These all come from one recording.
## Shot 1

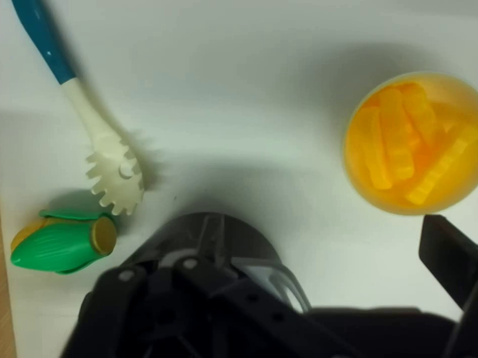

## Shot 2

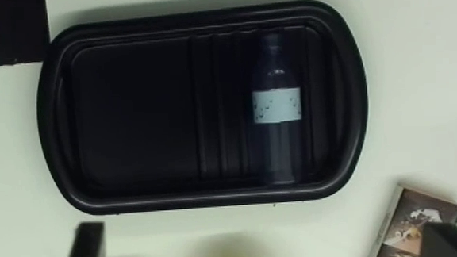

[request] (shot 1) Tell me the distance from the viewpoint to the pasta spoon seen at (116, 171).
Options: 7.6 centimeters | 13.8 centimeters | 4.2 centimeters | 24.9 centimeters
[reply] 24.9 centimeters
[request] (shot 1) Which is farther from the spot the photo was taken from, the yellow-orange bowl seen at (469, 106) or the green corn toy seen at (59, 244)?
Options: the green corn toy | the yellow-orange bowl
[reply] the green corn toy
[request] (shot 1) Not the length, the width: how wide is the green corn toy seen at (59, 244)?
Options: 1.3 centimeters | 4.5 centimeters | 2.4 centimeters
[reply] 4.5 centimeters
